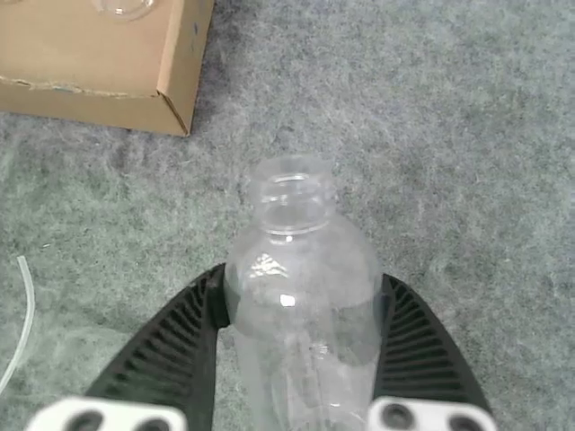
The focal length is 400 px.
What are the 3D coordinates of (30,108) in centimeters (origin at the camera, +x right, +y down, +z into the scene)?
(-13.3, -5.5, 20.4)

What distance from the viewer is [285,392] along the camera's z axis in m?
0.131

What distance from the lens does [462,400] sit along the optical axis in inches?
3.11

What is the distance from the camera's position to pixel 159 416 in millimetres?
74

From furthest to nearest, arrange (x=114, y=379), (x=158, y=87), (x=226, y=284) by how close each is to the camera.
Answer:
(x=158, y=87) > (x=226, y=284) > (x=114, y=379)

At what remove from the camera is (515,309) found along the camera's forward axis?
206 mm

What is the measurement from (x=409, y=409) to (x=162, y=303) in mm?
159

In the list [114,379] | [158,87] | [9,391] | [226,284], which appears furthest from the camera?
[9,391]

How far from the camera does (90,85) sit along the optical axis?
0.753ft

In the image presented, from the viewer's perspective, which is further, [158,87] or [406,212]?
[406,212]

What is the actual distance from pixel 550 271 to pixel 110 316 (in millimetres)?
225

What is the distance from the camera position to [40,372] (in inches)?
7.89

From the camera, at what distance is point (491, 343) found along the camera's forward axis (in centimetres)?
20.4

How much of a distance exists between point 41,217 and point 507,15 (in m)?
0.275

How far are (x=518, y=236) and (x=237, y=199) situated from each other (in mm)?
147

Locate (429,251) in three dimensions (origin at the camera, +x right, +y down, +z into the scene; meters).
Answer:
(0.069, 0.018, 0.210)

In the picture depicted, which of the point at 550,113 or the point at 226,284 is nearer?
the point at 226,284

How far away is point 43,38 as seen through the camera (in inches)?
9.19

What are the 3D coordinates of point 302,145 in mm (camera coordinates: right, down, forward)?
(4, -38, 217)

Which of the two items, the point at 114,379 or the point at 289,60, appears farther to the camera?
the point at 289,60

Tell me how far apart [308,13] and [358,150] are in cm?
8.3

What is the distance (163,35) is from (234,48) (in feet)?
0.145

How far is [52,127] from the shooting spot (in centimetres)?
21.8
